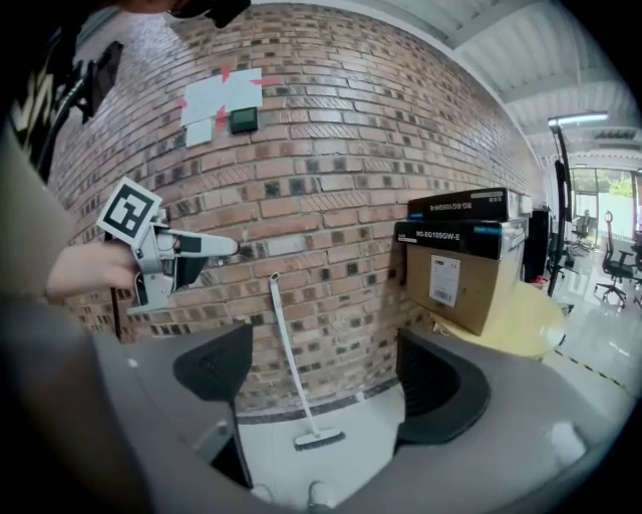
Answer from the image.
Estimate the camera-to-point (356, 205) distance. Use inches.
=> Around 19.4 inches
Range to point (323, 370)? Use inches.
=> Around 23.5 inches
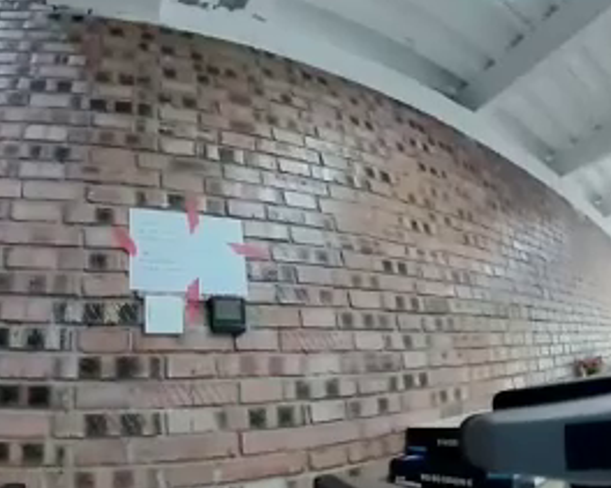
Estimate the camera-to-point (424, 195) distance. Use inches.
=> Around 58.4 inches
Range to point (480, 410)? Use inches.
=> Around 48.6 inches
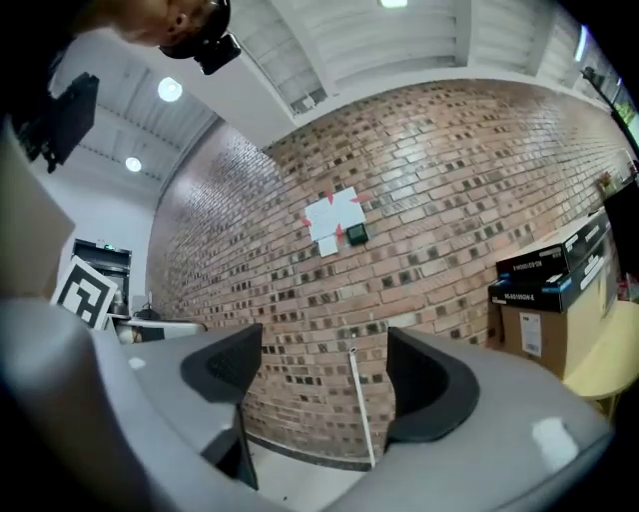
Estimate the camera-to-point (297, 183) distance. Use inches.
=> Around 35.7 inches
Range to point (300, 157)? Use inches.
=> Around 37.0 inches
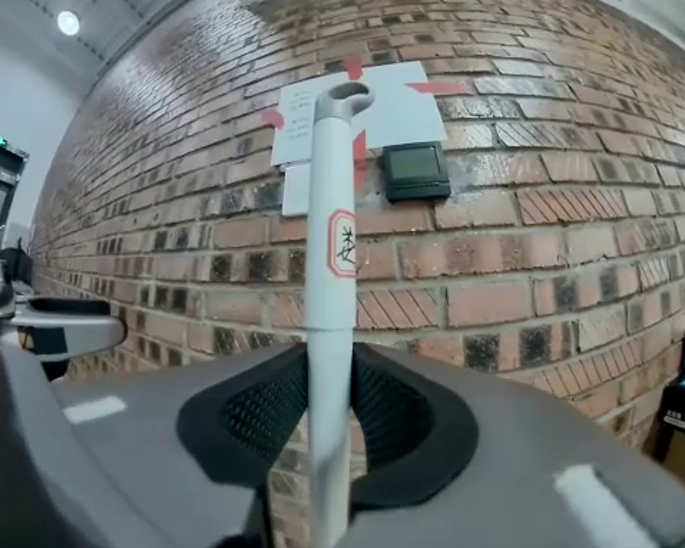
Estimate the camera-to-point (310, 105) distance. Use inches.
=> Around 13.0 inches
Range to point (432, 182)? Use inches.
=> Around 10.3 inches
